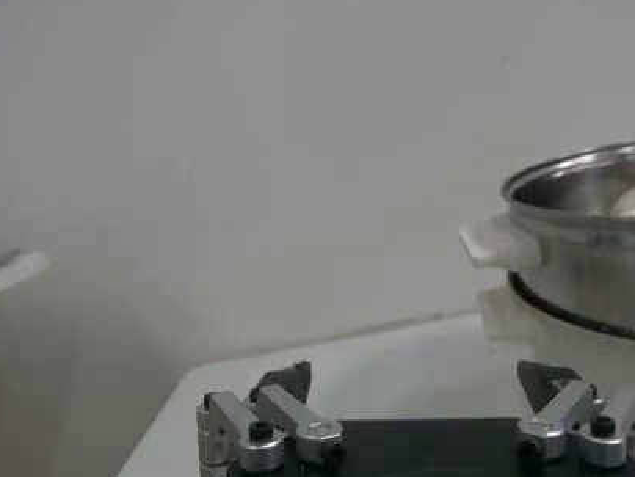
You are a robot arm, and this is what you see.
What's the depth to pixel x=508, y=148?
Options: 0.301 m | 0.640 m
0.640 m

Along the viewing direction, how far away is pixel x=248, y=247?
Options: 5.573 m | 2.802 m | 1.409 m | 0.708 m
0.708 m

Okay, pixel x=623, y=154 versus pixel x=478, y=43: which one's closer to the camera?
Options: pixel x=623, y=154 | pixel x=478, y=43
pixel x=623, y=154

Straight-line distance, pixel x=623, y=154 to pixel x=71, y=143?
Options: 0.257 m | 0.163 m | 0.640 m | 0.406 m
0.640 m

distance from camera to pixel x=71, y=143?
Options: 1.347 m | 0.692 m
0.692 m

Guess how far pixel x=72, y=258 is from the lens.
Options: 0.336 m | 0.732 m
0.732 m

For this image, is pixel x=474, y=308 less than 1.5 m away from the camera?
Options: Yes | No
Yes

